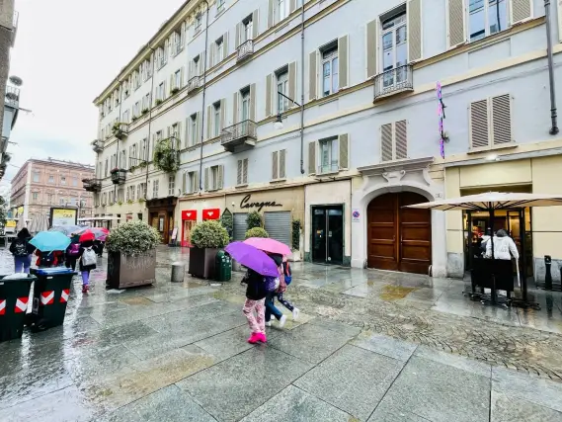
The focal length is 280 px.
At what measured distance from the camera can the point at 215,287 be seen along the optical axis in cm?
805

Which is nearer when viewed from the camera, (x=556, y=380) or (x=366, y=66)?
(x=556, y=380)

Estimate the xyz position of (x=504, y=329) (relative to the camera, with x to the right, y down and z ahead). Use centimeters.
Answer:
(395, 211, 522)

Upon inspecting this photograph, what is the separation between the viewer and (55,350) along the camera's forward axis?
373cm

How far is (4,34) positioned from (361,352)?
534 cm

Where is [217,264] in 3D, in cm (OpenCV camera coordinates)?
(-203, 169, 893)

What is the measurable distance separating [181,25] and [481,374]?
30427 millimetres

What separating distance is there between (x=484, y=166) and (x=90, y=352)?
11601 mm

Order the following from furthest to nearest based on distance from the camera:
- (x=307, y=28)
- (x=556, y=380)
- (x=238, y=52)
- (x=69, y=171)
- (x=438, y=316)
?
(x=69, y=171), (x=238, y=52), (x=307, y=28), (x=438, y=316), (x=556, y=380)

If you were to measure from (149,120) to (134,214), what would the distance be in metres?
9.60

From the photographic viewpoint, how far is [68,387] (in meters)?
2.89

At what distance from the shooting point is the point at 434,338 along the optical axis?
185 inches

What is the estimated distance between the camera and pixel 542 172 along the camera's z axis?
882cm

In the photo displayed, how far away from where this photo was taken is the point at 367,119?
40.8 feet

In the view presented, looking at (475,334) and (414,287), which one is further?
(414,287)

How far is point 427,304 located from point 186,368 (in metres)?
5.66

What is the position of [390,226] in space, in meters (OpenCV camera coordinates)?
(4.57, 0.66, 12.11)

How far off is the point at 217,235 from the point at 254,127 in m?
9.94

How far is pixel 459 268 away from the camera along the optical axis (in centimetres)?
1003

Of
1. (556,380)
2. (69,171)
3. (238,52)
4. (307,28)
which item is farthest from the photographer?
(69,171)

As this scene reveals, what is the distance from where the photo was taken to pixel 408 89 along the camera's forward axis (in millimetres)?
11108

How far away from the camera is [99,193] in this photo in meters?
35.8

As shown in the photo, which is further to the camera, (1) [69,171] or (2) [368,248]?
(1) [69,171]
